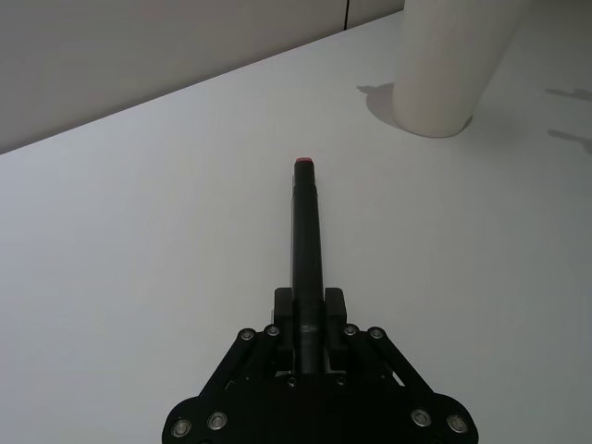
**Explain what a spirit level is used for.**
A spirit level is used to check whether a surface is perfectly horizontal or vertical.

**I'd like the distance from the camera to the pen at (305, 240).**
19.2 cm.

**So how far away from us is the cup at (449, 75) in this picture?**
25.4 cm.

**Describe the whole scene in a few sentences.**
A black mechanical gripper reaches in from the bottom of the view, with a slender dark stick-like item with a reddish tip between its jaws. Below it is a plain white surface, and a pale, smooth container stands toward the upper right. A greyish panel runs along the back edge, and soft shadows fall on the surface.

**the depth at the surface at (210, 111)?**
31.3 cm.

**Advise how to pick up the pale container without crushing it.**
Grip its sides gently

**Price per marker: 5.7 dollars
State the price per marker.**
Each marker costs 5.7 dollars.

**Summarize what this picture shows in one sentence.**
A black robotic gripper holds a slim dark pen-like object over a white surface, with a pale cup-like container nearby.

**Checking: how far is the cup at (449, 75) from the pen at (305, 240)?**
16.4 cm.

